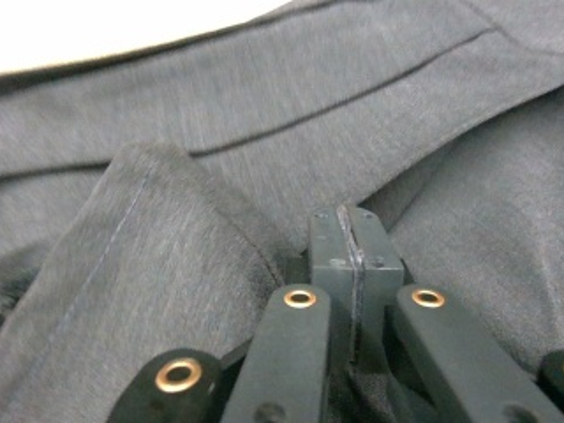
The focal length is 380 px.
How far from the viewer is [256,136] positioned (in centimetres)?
18.2

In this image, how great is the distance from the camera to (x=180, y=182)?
0.168 m

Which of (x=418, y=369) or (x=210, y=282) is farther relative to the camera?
(x=210, y=282)

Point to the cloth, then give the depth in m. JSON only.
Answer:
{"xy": [154, 238], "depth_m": 0.157}

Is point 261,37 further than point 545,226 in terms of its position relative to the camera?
Yes

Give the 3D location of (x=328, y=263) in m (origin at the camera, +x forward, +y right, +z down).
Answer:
(0.091, 0.011, 0.012)

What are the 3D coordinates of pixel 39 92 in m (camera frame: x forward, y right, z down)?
(0.215, -0.131, -0.065)

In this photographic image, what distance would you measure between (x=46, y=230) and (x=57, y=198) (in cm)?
1.6

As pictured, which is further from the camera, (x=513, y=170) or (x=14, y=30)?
(x=14, y=30)

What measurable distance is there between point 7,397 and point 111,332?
3.4cm

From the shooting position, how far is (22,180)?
197 millimetres

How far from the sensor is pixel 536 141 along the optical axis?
16.1 centimetres

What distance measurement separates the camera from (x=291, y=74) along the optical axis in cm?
19.6

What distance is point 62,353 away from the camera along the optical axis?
13.5 centimetres

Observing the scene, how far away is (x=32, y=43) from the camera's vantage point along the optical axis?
9.21 inches

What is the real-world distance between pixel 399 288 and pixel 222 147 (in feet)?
0.394

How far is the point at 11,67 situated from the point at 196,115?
122mm

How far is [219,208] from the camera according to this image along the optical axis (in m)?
0.164
